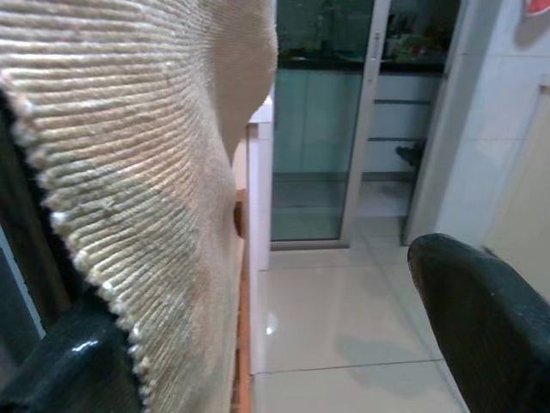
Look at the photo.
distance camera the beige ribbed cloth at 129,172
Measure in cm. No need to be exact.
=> 7 centimeters
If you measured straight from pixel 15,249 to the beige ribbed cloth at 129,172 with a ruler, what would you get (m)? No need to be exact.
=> 0.03 meters
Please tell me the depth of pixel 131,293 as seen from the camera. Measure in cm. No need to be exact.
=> 7 centimeters
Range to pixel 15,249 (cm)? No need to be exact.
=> 7 centimeters
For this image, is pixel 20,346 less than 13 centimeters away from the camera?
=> Yes
